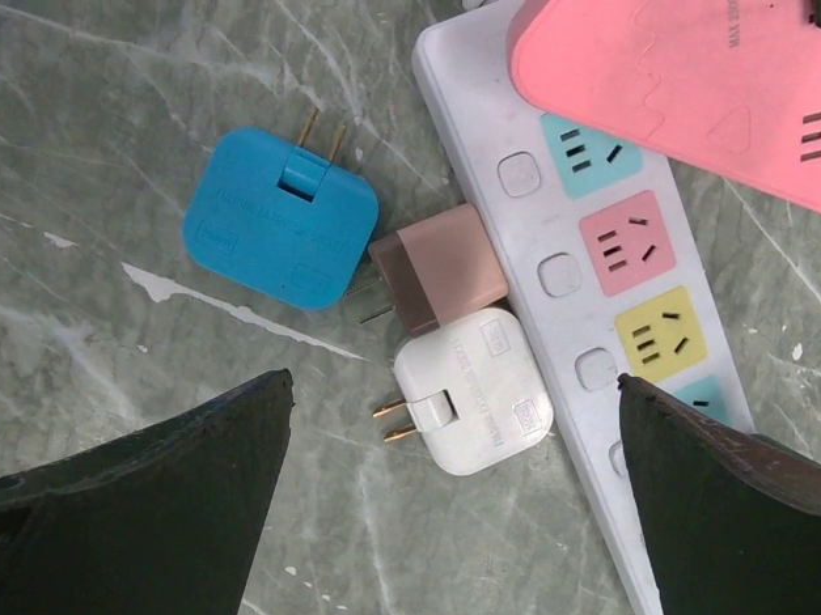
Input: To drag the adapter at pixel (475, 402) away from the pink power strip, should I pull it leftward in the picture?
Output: yes
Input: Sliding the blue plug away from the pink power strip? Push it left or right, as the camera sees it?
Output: left
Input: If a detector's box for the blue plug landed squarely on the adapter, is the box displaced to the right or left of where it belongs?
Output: right
